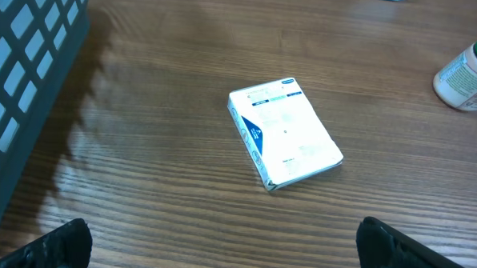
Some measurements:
1. hmm, the white box at [293, 149]... left of my hand or right?
Right.
2. Tell me how far into the scene the white box at [293, 149] sits, measured from the camera.
249 mm.
